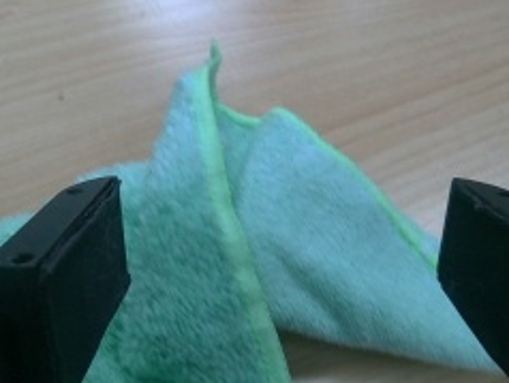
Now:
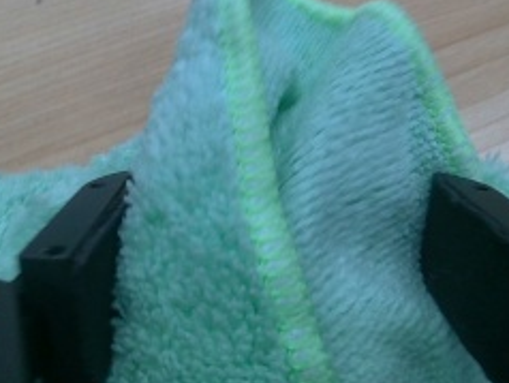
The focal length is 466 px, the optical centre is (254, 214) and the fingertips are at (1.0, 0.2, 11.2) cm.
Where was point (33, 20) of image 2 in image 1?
[57, 110]
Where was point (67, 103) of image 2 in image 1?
[83, 167]
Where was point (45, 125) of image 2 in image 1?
[69, 181]
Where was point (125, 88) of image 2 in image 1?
[122, 157]
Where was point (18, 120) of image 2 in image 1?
[49, 178]
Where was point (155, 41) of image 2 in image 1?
[144, 125]
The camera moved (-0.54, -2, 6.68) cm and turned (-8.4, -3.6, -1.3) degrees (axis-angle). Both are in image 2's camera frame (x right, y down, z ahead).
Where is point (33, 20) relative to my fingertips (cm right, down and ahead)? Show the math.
Same point in image 1: (57, 110)
Lens distortion: small
Corrected for the turn = (57, 110) rotated by (8.4, 3.6, 1.3) degrees = (86, 35)
Disparity in x = 86 - 33 = 53 px
Pixels from centre = 86 - 254 = -168 px
Depth = (focal length * move right - pixels from centre * move ahead) / disparity = (466 * (-0.54) - (-168) * 6.68) / 53 = (-251.64 - (-1122.24)) / 53 = 870.6 / 53 = 16.4 cm
Right of the camera = (x - centre x) * depth / focal length = (33 - 254) * 16.4 / 466 = -7.8 cm
Down from the camera = (y - centre y) * depth / focal length = (20 - 214) * 16.4 / 466 = -6.8 cm
From the fingertips = (right, down, depth) - fingertips = (-7.8, -6.8, 16.4) - (1.0, 0.2, 11.2) = (-8.8, -7.0, 5.2) cm
Between the fingers? no
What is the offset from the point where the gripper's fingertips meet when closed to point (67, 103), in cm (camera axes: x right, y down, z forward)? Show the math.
Same point in image 1: (83, 167)
Lens distortion: small
Corrected for the turn = (83, 167) rotated by (8.4, 3.6, 1.3) degrees = (113, 95)
Disparity in x = 113 - 67 = 46 px
Pixels from centre = 113 - 254 = -141 px
Depth = (focal length * move right - pixels from centre * move ahead) / disparity = (466 * (-0.54) - (-141) * 6.68) / 46 = (-251.64 - (-941.88)) / 46 = 690.24 / 46 = 15.0 cm
Right of the camera = (x - centre x) * depth / focal length = (67 - 254) * 15.0 / 466 = -6.0 cm
Down from the camera = (y - centre y) * depth / focal length = (103 - 214) * 15.0 / 466 = -3.6 cm
From the fingertips = (right, down, depth) - fingertips = (-6.0, -3.6, 15.0) - (1.0, 0.2, 11.2) = (-7.0, -3.8, 3.8) cm
Between the fingers? no
